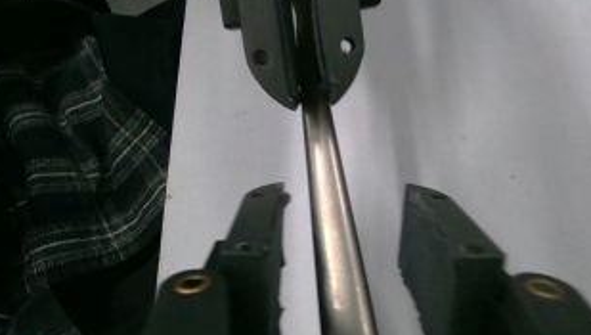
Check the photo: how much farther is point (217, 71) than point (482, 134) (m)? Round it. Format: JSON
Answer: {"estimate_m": 0.04}
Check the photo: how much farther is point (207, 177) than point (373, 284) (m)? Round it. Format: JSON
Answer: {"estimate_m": 0.03}
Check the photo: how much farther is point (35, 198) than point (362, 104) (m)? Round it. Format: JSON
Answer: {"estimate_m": 0.08}
